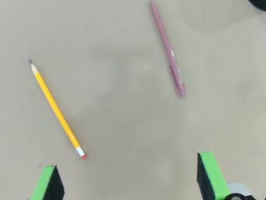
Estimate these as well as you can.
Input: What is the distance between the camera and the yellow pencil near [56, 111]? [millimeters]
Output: 338 millimeters.
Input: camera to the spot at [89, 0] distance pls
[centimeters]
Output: 33.3 centimeters.
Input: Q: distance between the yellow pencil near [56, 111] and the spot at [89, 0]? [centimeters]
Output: 16.2 centimeters.
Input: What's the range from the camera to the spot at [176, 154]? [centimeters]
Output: 35.4 centimeters.
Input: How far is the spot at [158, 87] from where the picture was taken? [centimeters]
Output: 34.6 centimeters.
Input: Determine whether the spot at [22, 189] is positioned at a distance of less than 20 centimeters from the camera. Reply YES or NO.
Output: NO.
